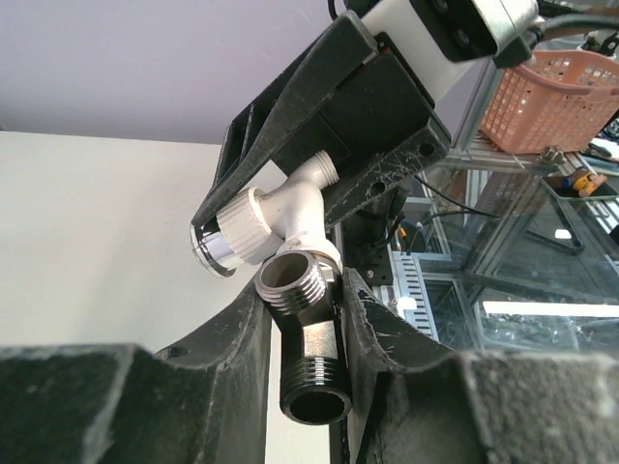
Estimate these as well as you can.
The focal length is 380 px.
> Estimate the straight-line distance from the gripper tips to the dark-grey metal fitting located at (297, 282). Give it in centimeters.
3.1 cm
